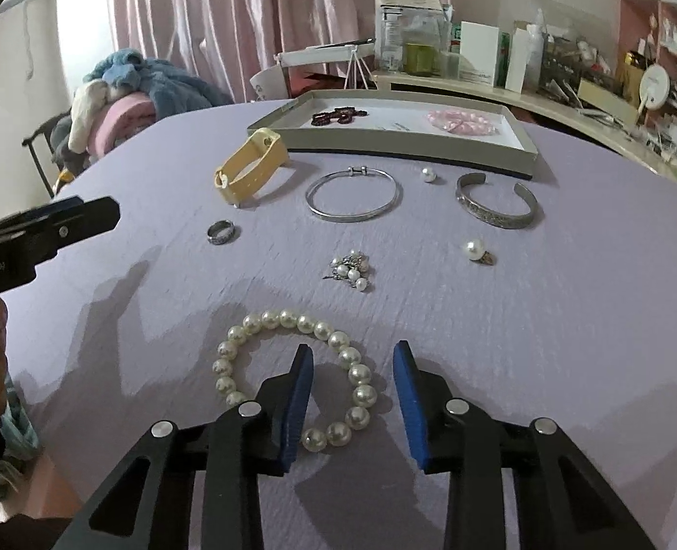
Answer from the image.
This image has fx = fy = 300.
what depth is point (x=261, y=195) at
As far as I can tell, point (x=261, y=195) is 237 millimetres from the camera.
Which is nearer to us in this shot, point (x=100, y=289) or point (x=250, y=375)?
Between point (x=100, y=289) and point (x=250, y=375), the one closer to the camera is point (x=250, y=375).
Give the depth of point (x=284, y=335) relative to the camera.
Looking through the camera, point (x=284, y=335) is about 142 millimetres away.
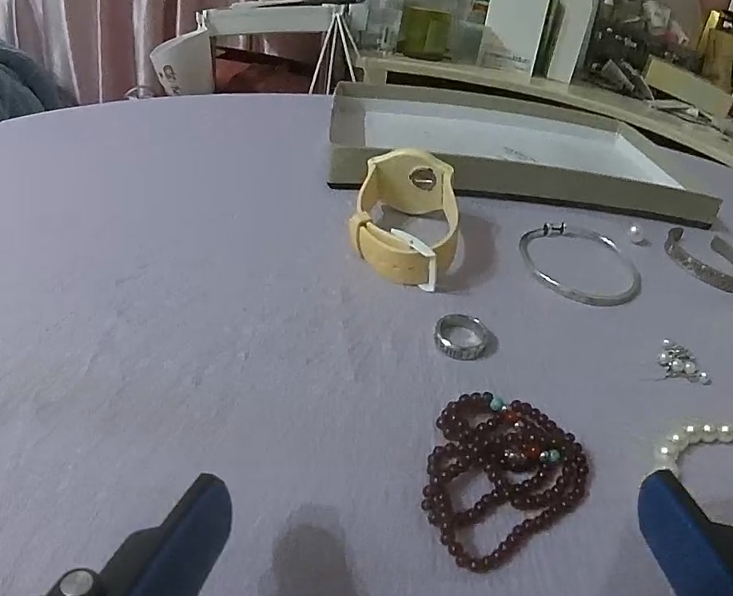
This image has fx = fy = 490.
what depth is point (x=421, y=299) at
As far as I can tell, point (x=421, y=299) is 214 millimetres from the camera.
Which is nearer to us in this shot, point (x=555, y=282) or point (x=655, y=486)?
Between point (x=555, y=282) and point (x=655, y=486), the one closer to the camera is point (x=655, y=486).
Give the depth of point (x=482, y=116) relative to the camera.
Looking through the camera, point (x=482, y=116) is about 448 millimetres away.
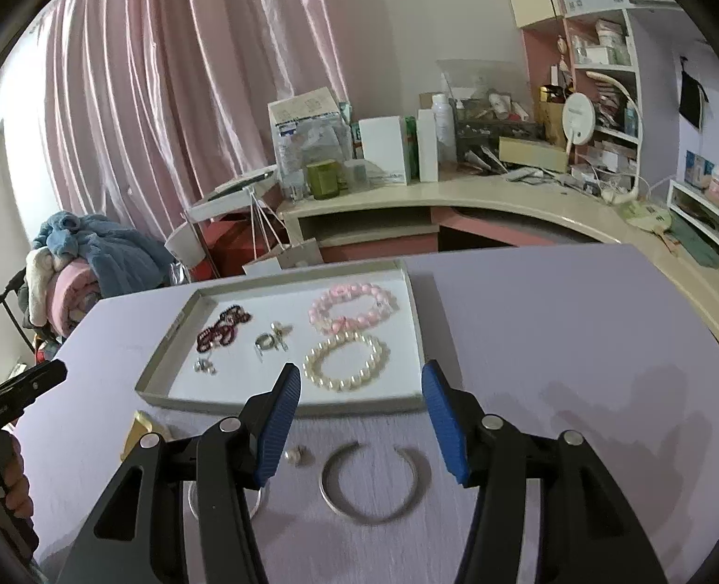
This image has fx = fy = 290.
what depth is point (x=497, y=350) at
As far as I can tell, point (x=497, y=350) is 238 millimetres from the camera.
Which is nearer to us in this shot, point (x=349, y=214) or point (x=232, y=178)?
Between point (x=349, y=214) and point (x=232, y=178), the one closer to the camera is point (x=349, y=214).
Give the depth of point (x=499, y=89) relative to the camera.
Looking through the camera, point (x=499, y=89) is about 742 millimetres away.
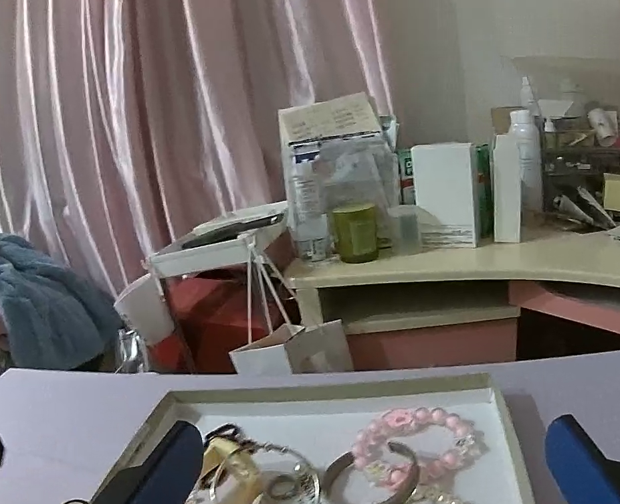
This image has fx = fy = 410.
what depth is point (x=265, y=201) at
As far as I can tell, point (x=265, y=201) is 1035 millimetres from the camera.
Which is nearer to us in this shot, point (x=321, y=142) or point (x=163, y=465)?
Between point (x=321, y=142) and point (x=163, y=465), the one closer to the camera is point (x=163, y=465).
Give the depth of point (x=340, y=243) relative to the camera.
Looking through the camera, point (x=340, y=243) is about 729 millimetres away.
